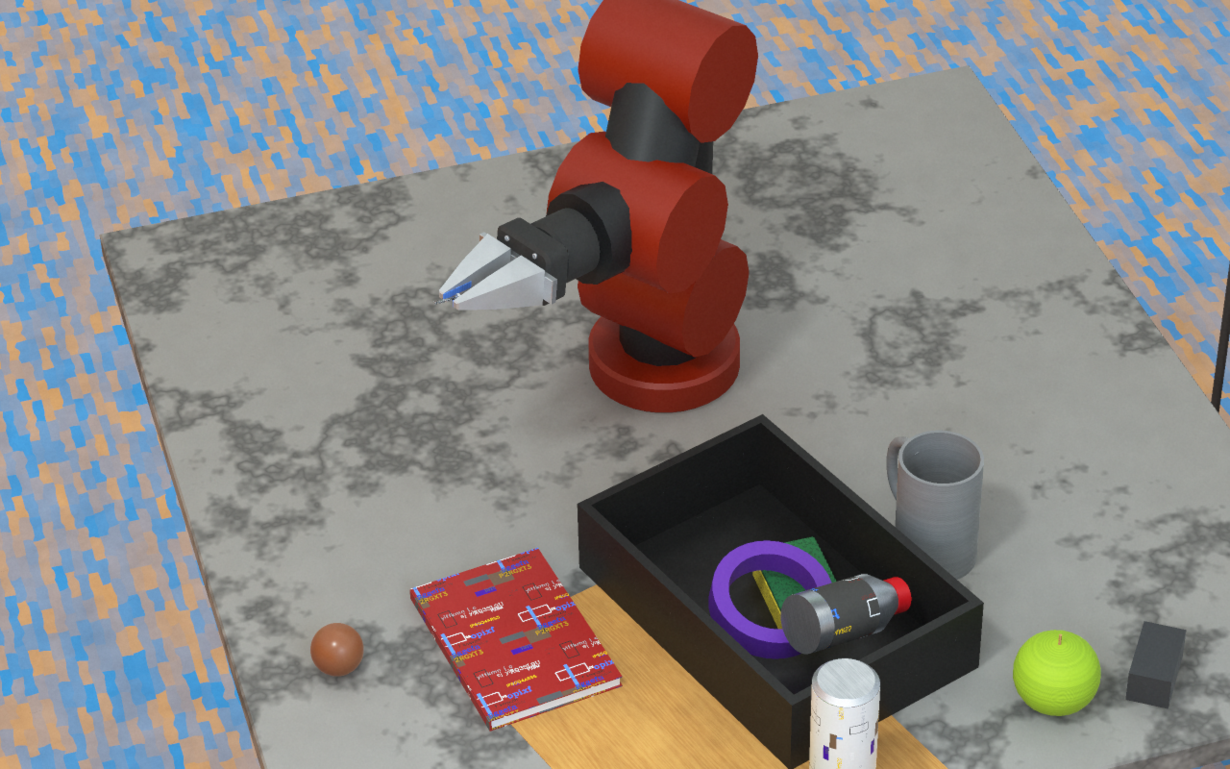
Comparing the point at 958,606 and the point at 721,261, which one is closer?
the point at 958,606

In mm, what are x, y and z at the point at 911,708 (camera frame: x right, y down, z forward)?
(246, 269, 2613)

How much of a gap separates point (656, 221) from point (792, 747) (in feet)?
1.50

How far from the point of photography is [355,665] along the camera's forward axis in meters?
2.64

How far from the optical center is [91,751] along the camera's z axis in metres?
3.65

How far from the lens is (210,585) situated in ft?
9.00

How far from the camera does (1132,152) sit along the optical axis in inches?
178.22

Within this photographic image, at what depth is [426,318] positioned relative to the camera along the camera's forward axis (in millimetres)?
3026

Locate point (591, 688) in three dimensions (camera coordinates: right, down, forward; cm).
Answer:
(-2.0, 25.3, 262.6)

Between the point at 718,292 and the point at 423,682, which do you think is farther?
the point at 718,292

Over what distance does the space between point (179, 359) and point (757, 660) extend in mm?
676

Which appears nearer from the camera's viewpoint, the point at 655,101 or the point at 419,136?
the point at 655,101

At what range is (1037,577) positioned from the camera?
8.964 feet

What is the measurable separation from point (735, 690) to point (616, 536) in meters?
0.18

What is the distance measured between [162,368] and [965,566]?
78.9 cm

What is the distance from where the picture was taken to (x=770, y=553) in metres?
2.66

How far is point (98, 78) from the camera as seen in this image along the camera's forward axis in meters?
4.72
